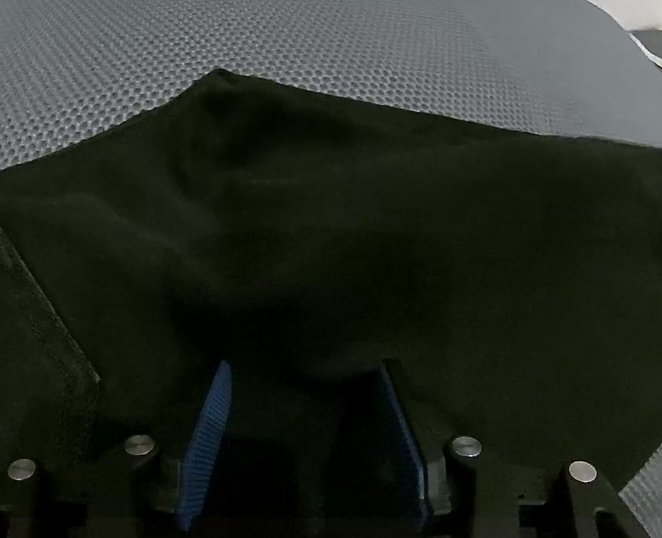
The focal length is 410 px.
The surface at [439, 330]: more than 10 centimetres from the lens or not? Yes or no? yes
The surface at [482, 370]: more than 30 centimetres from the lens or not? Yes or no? no
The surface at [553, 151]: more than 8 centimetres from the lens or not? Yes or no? yes
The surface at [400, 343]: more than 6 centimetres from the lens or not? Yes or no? yes
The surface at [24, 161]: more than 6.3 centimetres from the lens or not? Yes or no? yes
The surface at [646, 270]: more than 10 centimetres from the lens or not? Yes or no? yes
